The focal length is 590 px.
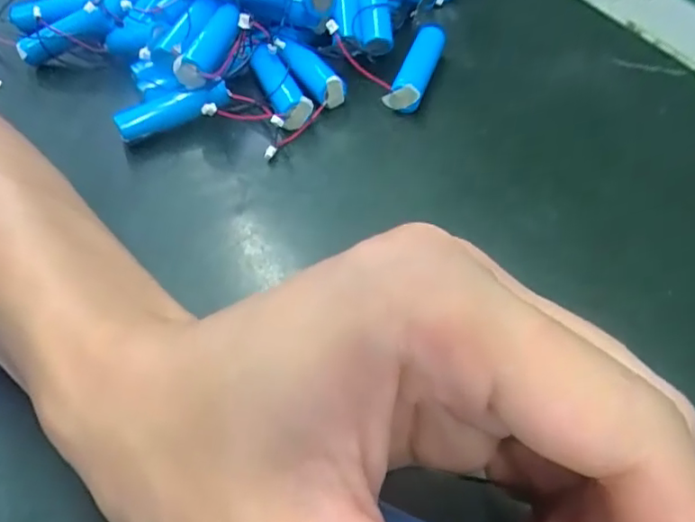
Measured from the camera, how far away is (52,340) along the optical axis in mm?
132

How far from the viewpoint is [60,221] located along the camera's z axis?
16.8cm

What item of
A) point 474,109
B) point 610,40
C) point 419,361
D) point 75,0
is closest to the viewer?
point 419,361

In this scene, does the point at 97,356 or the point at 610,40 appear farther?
the point at 610,40

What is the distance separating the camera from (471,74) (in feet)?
0.868

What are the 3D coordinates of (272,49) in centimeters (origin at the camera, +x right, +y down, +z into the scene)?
(-3.4, -9.6, 26.7)

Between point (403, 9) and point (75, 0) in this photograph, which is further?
point (75, 0)

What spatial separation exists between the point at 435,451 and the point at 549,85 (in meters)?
0.202

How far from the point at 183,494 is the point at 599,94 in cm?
24.1

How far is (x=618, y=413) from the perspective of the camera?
82mm

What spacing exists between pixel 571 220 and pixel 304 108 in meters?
0.118

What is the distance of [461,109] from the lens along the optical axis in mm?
255

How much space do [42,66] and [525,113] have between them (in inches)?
9.76

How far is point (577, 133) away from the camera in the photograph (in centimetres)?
24.7

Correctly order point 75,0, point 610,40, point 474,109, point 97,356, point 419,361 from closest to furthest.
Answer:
1. point 419,361
2. point 97,356
3. point 474,109
4. point 610,40
5. point 75,0

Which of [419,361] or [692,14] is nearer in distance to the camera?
[419,361]

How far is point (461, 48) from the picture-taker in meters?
0.281

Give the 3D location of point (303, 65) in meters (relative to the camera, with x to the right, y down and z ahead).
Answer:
(-0.020, -0.090, 0.271)

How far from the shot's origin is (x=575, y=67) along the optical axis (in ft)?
0.895

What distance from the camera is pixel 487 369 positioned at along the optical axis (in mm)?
84

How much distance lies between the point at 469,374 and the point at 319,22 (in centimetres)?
22.0

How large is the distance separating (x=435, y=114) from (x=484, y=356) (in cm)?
19.3

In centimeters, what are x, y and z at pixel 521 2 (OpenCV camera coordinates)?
(9.2, -13.7, 30.9)
